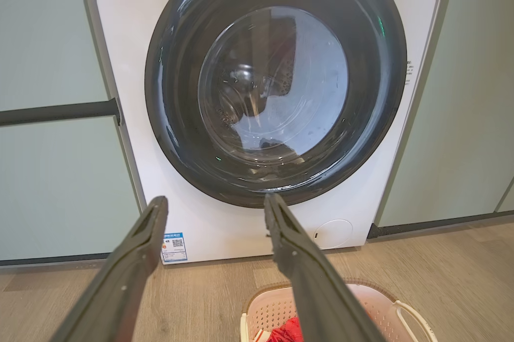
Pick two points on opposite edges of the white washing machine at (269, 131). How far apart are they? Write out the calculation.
Physical size ≈ 61.1 cm
Opposite edges: (121, 131), (402, 131)
Size in pixels = 402 − 121 = 281 px
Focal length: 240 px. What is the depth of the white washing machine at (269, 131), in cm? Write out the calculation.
Depth = focal length × physical size ÷ size in pixels = 240 × 61.1 ÷ 281 = 52.2 cm
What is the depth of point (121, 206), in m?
0.595
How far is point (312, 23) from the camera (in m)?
0.427
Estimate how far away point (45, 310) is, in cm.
62.6
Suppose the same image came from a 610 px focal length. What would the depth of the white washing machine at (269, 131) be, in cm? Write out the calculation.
Depth = focal length × physical size ÷ size in pixels = 610 × 61.1 ÷ 281 = 132.6 cm
